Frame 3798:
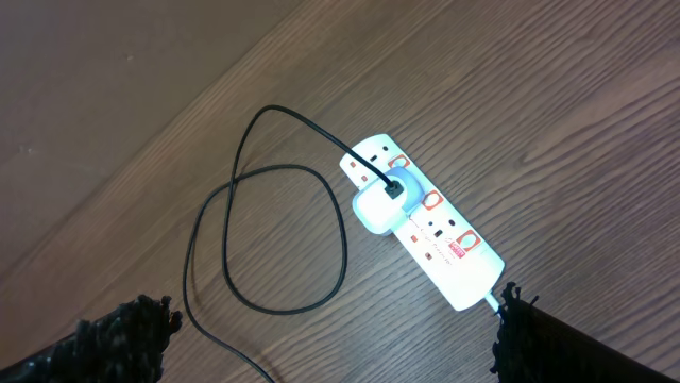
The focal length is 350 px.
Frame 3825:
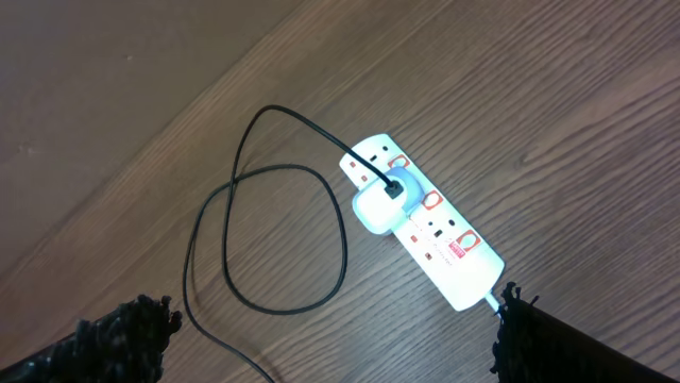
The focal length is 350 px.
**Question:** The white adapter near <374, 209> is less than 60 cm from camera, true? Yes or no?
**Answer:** Yes

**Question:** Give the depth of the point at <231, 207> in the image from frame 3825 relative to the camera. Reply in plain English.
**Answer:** Relative to the camera, the point at <231, 207> in the image from frame 3825 sits at a depth of 47.5 cm.

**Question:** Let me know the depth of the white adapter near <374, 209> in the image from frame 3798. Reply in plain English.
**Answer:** The distance between the lens and the white adapter near <374, 209> in the image from frame 3798 is 34.6 cm.

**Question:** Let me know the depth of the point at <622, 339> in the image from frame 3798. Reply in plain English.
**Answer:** In camera coordinates, the point at <622, 339> in the image from frame 3798 has a depth of 30.1 cm.

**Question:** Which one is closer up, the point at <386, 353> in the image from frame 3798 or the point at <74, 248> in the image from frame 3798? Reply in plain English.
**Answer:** When the point at <386, 353> in the image from frame 3798 and the point at <74, 248> in the image from frame 3798 are compared by distance to the camera, the closer is the point at <386, 353> in the image from frame 3798.

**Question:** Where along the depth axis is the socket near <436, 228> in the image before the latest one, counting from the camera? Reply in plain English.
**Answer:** In camera coordinates, the socket near <436, 228> in the image before the latest one has a depth of 35.1 cm.

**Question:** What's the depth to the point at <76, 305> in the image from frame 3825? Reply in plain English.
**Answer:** Measured from the camera, the point at <76, 305> in the image from frame 3825 is 53.8 cm away.

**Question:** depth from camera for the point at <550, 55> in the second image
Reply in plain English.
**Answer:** Judging by eye, the point at <550, 55> in the second image is 37.4 cm from the camera.

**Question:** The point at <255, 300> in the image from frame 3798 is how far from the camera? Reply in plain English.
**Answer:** The camera is separated from the point at <255, 300> in the image from frame 3798 by 43.2 cm.

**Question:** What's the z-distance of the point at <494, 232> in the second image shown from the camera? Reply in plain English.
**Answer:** The range from the camera to the point at <494, 232> in the second image shown is 35.5 cm.

